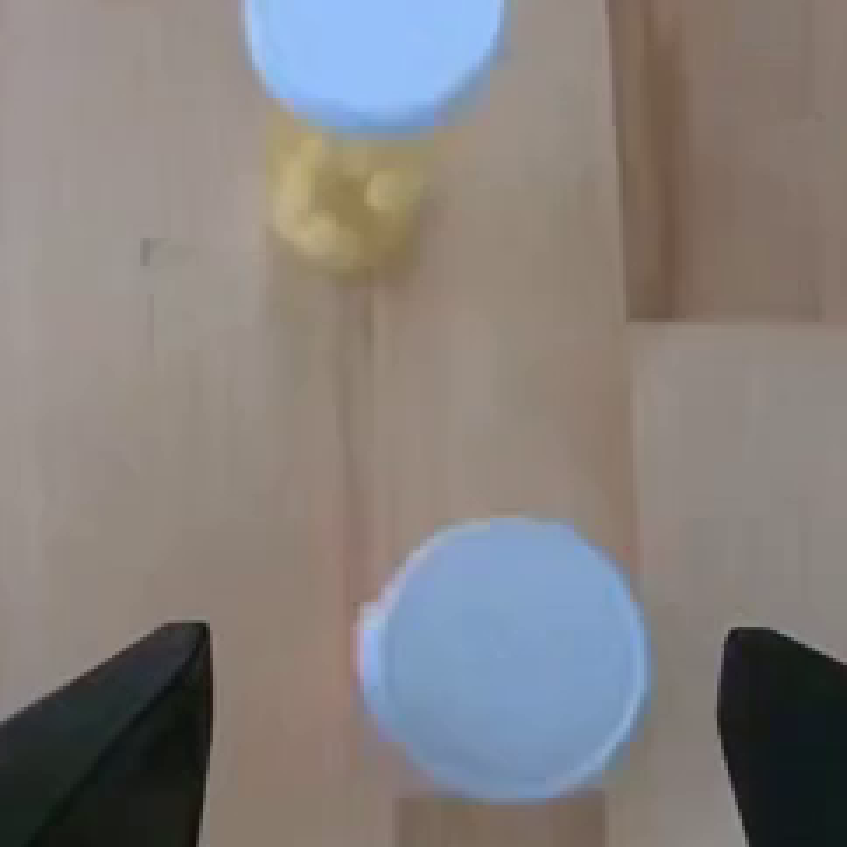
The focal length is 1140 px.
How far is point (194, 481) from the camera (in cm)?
16.6
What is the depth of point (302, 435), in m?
0.169
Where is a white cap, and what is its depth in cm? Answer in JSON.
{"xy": [502, 659], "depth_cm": 10.5}
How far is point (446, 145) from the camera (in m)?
0.176
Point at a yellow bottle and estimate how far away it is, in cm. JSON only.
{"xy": [372, 5], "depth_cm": 11.3}
